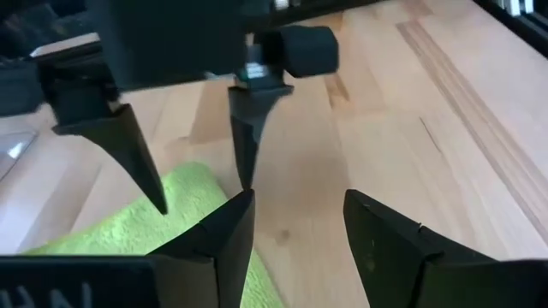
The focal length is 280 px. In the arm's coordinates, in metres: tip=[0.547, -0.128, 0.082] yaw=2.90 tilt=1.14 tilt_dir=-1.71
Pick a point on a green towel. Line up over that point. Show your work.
Green towel: pixel (146, 231)
Spot straight below the gripper: (323, 281)
Offset right in the picture ≈ -0.131 m
Offset up in the picture ≈ 0.045 m
Picture right, in the arm's axes = (cos(yaw), sin(yaw)) = (cos(2.90), sin(2.90)) = (-0.971, 0.239)
Picture up, in the arm's axes = (-sin(yaw), cos(yaw)) = (-0.239, -0.971)
Move = offset right * picture right + offset up * picture up = -0.131 * (-0.971, 0.239) + 0.045 * (-0.239, -0.971) = (0.116, -0.075) m
New position = tip + move = (0.547, -0.128) + (0.116, -0.075) = (0.663, -0.203) m
Distance to move = sqrt(0.116^2 + (-0.075)^2) = 0.138 m
Lined up before the move (within 0.02 m)? 0.138 >= 0.02, so no
